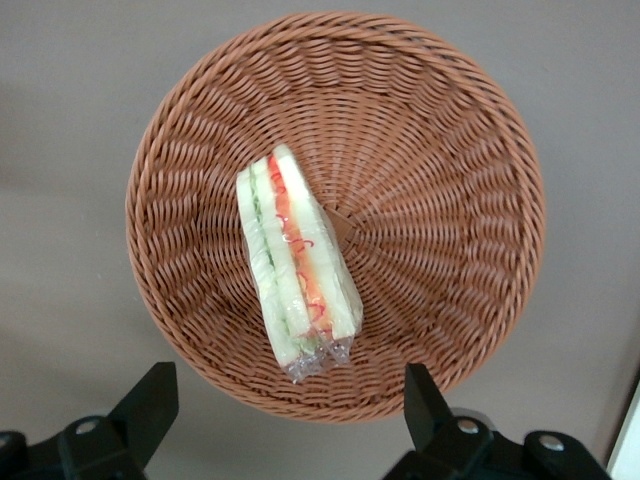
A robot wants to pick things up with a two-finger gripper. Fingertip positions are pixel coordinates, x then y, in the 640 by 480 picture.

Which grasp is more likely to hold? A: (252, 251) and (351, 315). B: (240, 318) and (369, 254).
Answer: B

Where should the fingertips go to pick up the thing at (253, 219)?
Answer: [[254, 312], [353, 254]]

